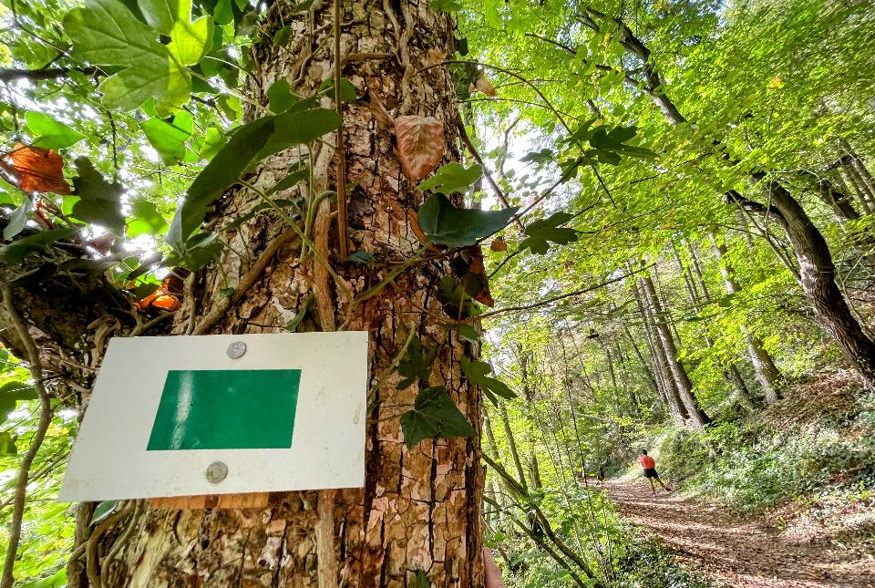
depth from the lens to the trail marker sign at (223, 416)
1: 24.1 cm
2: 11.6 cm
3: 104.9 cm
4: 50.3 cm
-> 1
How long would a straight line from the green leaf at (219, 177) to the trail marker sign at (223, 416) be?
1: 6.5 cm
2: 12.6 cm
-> 2
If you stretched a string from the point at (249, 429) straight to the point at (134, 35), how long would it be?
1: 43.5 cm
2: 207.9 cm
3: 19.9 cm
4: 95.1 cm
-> 3
